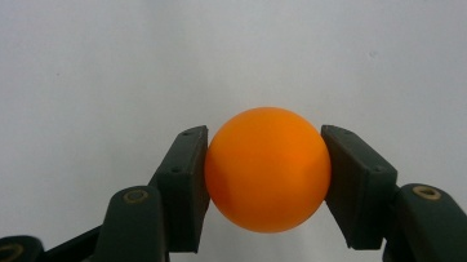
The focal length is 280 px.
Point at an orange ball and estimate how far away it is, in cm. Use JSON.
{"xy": [266, 159], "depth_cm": 8.9}
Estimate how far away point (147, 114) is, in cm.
16.0
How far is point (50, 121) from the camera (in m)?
0.163
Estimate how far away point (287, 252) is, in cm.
16.0
